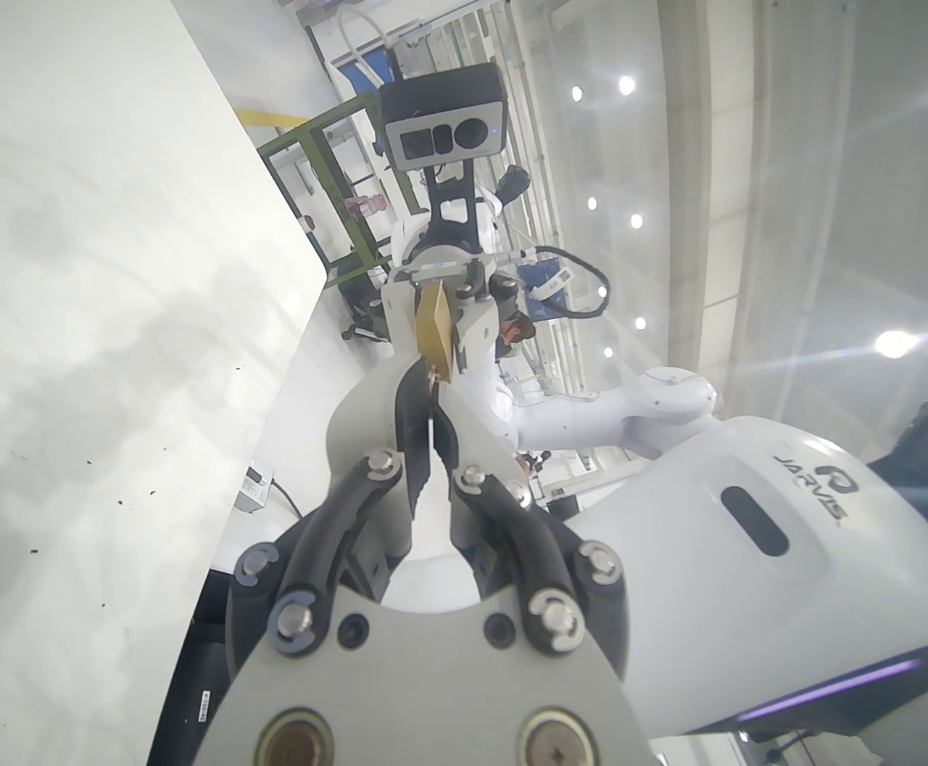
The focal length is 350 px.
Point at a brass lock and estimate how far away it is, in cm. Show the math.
Position in the image: (435, 331)
Opposite edges: (433, 283), (433, 372)
Apparent size = 372 - 283 = 89 px
True size ≈ 3.8 cm
Distance from the camera = focal length * true size / apparent size = 350 * 3.8 / 89 = 14.9 cm
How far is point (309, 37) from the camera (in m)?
3.98
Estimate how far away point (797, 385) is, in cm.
341.0
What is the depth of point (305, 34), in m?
4.08
